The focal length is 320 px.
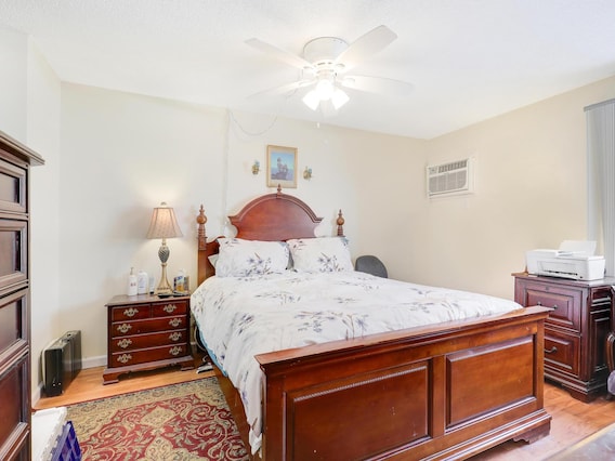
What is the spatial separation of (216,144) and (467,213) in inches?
115

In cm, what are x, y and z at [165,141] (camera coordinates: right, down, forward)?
(-137, -86, 315)

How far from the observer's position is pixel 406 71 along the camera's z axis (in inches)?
101

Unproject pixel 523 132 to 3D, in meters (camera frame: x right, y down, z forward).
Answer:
(2.16, -0.98, 3.22)

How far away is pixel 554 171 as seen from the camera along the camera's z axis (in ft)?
9.69

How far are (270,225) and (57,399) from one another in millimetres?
2186

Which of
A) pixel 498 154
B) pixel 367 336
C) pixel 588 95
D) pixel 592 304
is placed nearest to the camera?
pixel 367 336

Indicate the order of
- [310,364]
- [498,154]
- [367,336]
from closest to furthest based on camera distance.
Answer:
[310,364] → [367,336] → [498,154]

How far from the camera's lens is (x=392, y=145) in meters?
4.27

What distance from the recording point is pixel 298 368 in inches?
48.5

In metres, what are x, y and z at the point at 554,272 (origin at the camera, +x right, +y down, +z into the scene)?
(1.96, 0.33, 2.54)

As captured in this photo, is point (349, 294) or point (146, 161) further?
point (146, 161)

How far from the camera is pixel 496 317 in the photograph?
1.73 m

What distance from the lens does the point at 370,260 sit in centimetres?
399

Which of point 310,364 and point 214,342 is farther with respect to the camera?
point 214,342

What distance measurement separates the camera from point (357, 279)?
109 inches

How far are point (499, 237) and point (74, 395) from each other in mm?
4039

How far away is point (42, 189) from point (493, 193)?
13.5 ft

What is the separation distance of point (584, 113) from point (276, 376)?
3.31 metres

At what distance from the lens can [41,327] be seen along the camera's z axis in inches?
95.0

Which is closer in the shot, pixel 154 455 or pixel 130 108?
pixel 154 455

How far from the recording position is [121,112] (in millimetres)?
2991

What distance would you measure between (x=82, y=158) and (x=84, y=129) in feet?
0.85
